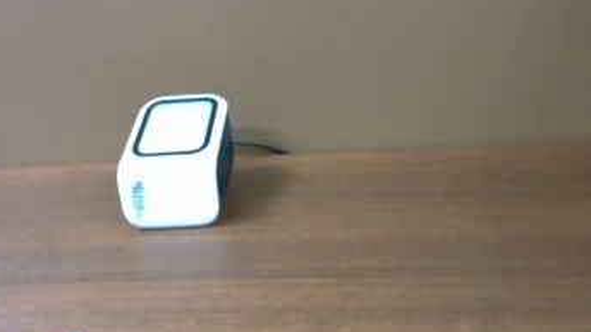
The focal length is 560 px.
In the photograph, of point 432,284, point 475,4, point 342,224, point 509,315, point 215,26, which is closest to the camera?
point 509,315

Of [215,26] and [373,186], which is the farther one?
[215,26]

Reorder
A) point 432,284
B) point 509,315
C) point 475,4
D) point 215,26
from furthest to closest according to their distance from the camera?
point 215,26 > point 475,4 > point 432,284 > point 509,315

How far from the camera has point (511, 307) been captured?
37.2 cm

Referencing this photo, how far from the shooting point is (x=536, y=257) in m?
0.42

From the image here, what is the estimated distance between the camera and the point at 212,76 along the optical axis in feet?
2.06

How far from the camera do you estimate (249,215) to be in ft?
1.75

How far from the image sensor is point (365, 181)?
0.57 m

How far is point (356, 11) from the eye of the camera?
1.895ft

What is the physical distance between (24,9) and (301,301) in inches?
17.53

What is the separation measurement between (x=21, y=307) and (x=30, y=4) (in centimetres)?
33.3

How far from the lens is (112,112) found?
0.66m

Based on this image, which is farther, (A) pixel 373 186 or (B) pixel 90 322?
(A) pixel 373 186

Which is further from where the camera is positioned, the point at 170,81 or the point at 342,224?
the point at 170,81

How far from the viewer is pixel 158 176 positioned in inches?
19.87

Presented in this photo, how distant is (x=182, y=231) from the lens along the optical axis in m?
0.52

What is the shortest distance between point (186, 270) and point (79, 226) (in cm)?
15.0

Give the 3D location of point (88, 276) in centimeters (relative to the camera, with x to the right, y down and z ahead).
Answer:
(-16.6, 9.0, 47.5)

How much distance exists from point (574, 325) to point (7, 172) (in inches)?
24.63

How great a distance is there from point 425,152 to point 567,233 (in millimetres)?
205

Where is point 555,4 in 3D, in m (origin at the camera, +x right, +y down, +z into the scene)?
(0.269, -0.167, 0.548)

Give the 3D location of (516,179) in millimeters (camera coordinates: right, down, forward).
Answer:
(221, 14, 536)

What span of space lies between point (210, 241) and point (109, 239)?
96 millimetres
